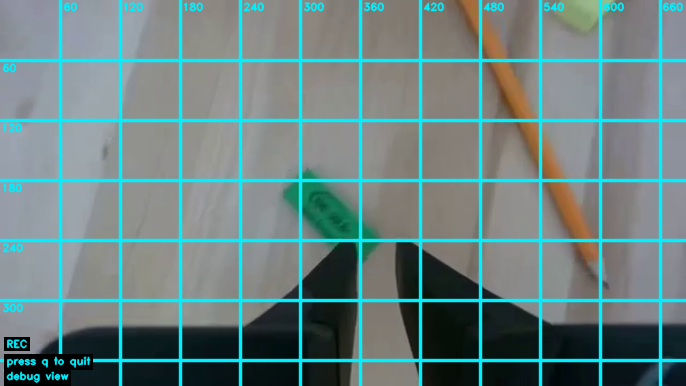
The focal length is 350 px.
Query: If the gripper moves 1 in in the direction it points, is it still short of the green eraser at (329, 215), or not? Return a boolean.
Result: true
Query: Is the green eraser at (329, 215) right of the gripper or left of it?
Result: left
